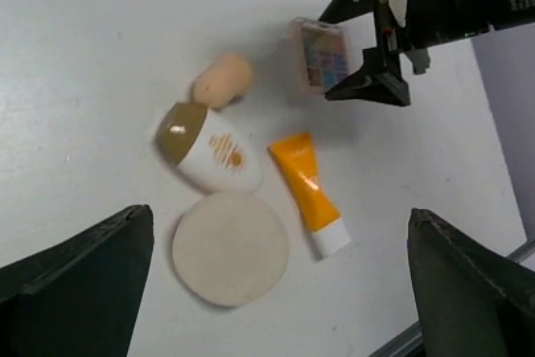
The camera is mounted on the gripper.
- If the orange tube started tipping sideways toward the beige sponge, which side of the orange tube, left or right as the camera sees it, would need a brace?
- left
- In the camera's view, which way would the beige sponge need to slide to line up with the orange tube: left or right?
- right
